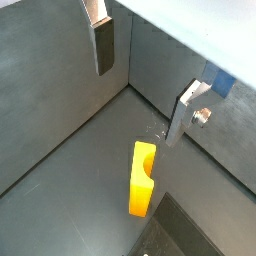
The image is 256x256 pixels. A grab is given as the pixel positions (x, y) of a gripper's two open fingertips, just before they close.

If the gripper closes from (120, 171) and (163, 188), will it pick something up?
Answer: Yes

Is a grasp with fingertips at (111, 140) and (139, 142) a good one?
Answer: No

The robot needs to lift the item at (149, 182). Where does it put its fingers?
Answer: [[123, 173], [154, 178]]

